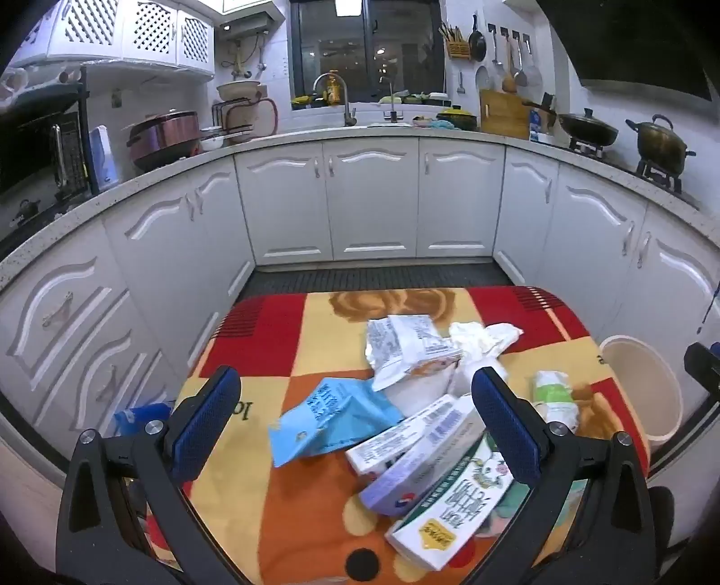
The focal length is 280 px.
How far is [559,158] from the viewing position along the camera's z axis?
717 mm

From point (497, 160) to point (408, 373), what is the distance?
1.378m

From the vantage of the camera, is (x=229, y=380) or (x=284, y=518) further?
(x=284, y=518)

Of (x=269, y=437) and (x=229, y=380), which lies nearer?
(x=229, y=380)

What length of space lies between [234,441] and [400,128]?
1292 millimetres

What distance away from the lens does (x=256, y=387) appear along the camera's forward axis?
0.299 metres

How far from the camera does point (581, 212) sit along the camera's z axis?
0.684 metres

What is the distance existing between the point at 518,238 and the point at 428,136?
2.140 ft

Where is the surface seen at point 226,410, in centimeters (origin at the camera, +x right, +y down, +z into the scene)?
(-4.9, 4.4, 9.1)

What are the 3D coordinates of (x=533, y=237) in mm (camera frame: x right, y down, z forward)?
(783, -252, 1031)

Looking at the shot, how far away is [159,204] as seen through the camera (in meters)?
0.670

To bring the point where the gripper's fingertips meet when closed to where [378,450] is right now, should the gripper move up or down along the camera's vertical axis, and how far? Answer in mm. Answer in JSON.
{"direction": "down", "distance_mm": 82}

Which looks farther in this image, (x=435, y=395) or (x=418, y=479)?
(x=435, y=395)

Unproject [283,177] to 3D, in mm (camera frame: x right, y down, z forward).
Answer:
(-358, -572, 1242)

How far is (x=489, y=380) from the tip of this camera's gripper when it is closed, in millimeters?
63

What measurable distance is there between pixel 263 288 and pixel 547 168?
1.478 meters

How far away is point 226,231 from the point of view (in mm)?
1153

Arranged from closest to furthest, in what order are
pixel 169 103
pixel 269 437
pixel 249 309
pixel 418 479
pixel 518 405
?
1. pixel 518 405
2. pixel 418 479
3. pixel 269 437
4. pixel 249 309
5. pixel 169 103

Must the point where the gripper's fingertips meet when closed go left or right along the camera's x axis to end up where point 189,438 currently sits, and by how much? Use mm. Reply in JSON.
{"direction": "left", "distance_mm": 50}

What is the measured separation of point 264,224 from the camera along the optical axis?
4.542 feet

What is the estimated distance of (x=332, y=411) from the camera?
0.218 meters

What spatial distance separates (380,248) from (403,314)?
111.1 centimetres

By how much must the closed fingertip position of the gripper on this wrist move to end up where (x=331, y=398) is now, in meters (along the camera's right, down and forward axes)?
(-0.023, 0.061, 0.110)

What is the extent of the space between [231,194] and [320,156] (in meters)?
0.468

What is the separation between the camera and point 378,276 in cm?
146.5

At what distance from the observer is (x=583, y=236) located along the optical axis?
0.696m

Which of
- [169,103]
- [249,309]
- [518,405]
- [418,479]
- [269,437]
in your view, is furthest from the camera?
[169,103]
